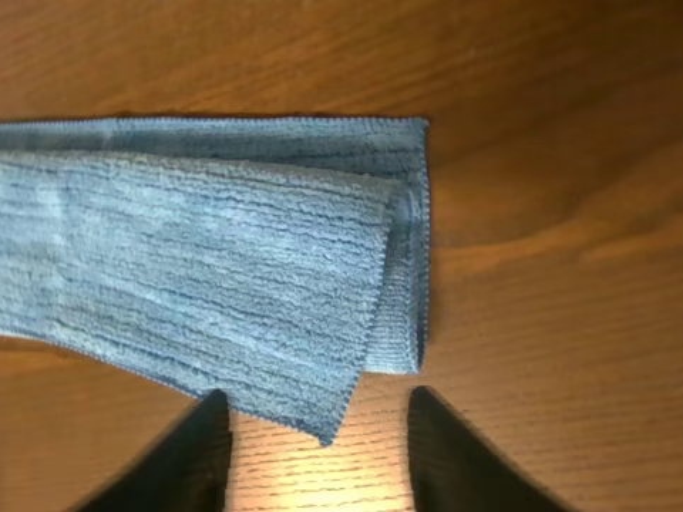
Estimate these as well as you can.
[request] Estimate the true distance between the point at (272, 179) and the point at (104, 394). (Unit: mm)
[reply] Roughly 150 mm
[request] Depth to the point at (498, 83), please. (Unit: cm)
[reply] Roughly 18.1 cm
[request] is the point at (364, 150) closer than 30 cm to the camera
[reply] Yes
